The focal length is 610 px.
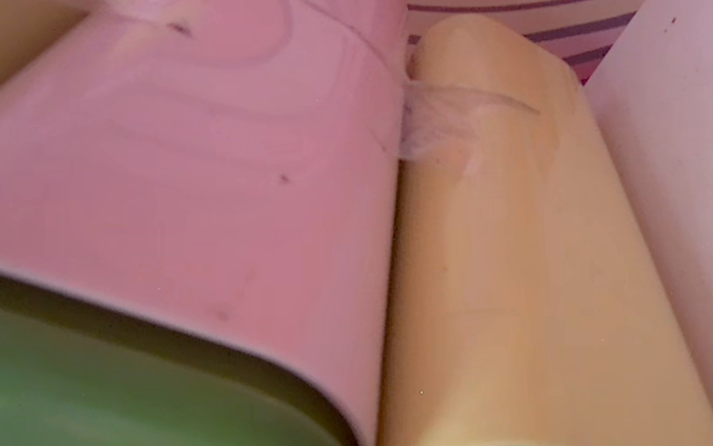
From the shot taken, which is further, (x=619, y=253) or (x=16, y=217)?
(x=619, y=253)

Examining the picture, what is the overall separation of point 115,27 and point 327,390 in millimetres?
83

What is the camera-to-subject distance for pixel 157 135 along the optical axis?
0.11m

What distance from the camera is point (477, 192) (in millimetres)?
135

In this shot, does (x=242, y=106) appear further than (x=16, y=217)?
Yes

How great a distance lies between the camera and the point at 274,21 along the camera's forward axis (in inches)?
5.95

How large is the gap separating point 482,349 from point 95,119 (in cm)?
6.9

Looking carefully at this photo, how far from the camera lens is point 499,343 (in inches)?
3.94

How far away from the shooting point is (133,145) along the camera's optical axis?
0.11 meters

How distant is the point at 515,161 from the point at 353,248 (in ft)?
0.17

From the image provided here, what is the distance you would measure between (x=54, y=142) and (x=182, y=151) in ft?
0.06

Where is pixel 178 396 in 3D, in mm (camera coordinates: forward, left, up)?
(81, 22, -21)

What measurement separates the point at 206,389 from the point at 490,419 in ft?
0.13

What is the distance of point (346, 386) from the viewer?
0.290 ft

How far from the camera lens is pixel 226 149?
0.11 metres

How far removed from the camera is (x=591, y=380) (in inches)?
3.72

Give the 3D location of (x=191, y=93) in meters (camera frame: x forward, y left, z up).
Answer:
(0.120, 0.027, 0.020)

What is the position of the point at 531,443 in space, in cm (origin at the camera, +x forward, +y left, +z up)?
(8.3, -2.5, -3.0)

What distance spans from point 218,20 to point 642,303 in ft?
0.33

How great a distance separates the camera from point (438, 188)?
14.0 centimetres
